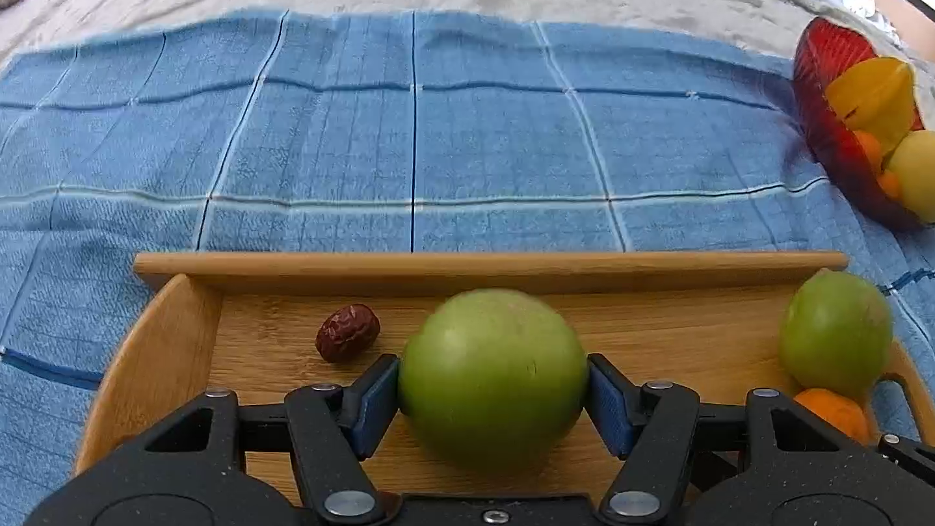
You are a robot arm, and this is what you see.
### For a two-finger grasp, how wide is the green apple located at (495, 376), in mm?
51 mm

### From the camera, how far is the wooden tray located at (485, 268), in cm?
20.0 cm

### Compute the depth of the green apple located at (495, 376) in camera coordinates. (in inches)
4.7 in

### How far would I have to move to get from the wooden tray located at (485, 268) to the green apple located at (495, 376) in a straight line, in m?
0.084 m

